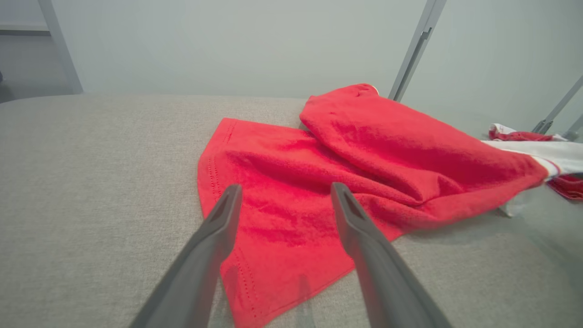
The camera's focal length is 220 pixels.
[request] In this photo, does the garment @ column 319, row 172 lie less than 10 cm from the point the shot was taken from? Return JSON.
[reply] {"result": false}
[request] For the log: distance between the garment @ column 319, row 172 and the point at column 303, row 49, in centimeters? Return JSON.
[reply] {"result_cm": 52.0}
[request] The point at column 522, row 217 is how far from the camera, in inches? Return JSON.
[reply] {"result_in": 9.3}
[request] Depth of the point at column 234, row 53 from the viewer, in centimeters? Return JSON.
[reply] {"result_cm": 58.7}
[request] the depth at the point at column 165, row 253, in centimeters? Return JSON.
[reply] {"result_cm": 15.2}
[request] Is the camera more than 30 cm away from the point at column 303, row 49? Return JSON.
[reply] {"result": true}
